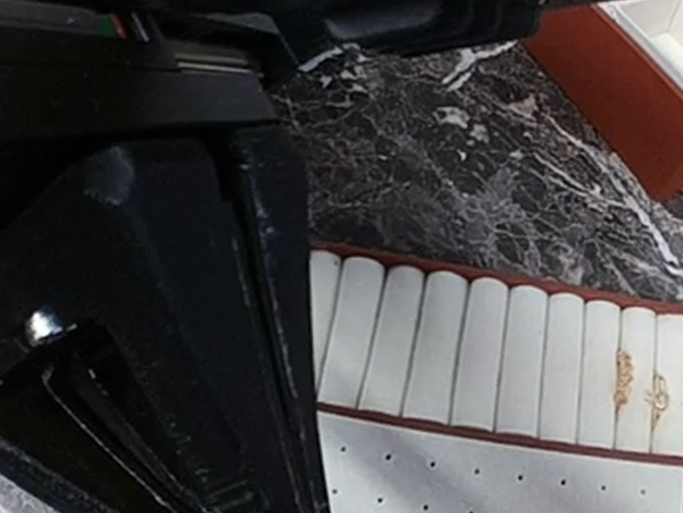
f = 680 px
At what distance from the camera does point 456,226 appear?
about 279 millimetres
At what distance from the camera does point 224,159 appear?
about 95 millimetres
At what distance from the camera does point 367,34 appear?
about 72 millimetres
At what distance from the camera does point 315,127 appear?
about 304 millimetres
